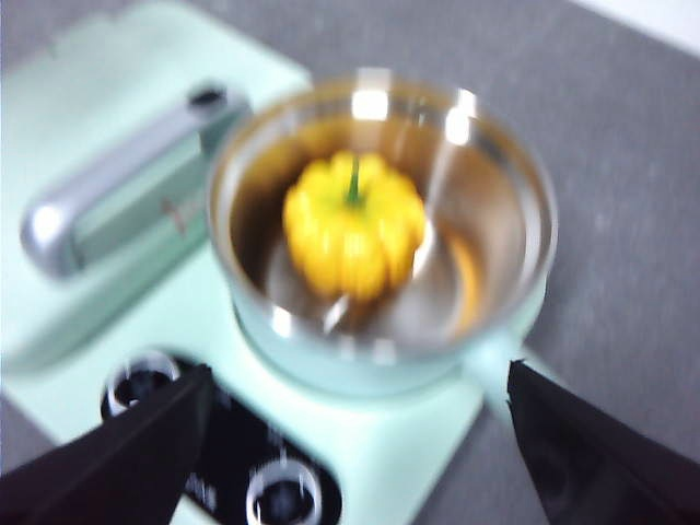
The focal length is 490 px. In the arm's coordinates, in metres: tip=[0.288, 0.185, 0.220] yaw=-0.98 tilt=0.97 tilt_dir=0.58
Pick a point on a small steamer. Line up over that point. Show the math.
Small steamer: at (356, 370)
Going straight down, the gripper lands at: (350, 487)
Gap right in the picture ≈ 0.001 m
Gap up in the picture ≈ 0.033 m
Picture right, in the arm's axes = (cos(yaw), sin(yaw)) = (cos(-0.98), sin(-0.98)) = (0.557, -0.830)
Picture up, in the arm's axes = (-sin(yaw), cos(yaw)) = (0.830, 0.557)
Move = gap right × picture right + gap up × picture up = 0.001 × (0.557, -0.830) + 0.033 × (0.830, 0.557) = (0.028, 0.018) m
Target = tip + move = (0.288, 0.185) + (0.028, 0.018) = (0.316, 0.203) m
Length of the move = √(0.028² + 0.018²) = 0.033 m
Lined up already (within 0.02 m)? 0.033 ≥ 0.02, so no
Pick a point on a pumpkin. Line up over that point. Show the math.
Pumpkin: at (352, 224)
Going straight down, the gripper lands at: (350, 487)
Gap right in the picture ≈ -0.002 m
Gap up in the picture ≈ 0.114 m
Picture right, in the arm's axes = (cos(yaw), sin(yaw)) = (cos(-0.98), sin(-0.98)) = (0.557, -0.830)
Picture up, in the arm's axes = (-sin(yaw), cos(yaw)) = (0.830, 0.557)
Move = gap right × picture right + gap up × picture up = -0.002 × (0.557, -0.830) + 0.114 × (0.830, 0.557) = (0.094, 0.065) m
Target = tip + move = (0.288, 0.185) + (0.094, 0.065) = (0.382, 0.250) m
Length of the move = √(0.094² + 0.065²) = 0.114 m
Lined up already (within 0.02 m)? 0.114 ≥ 0.02, so no
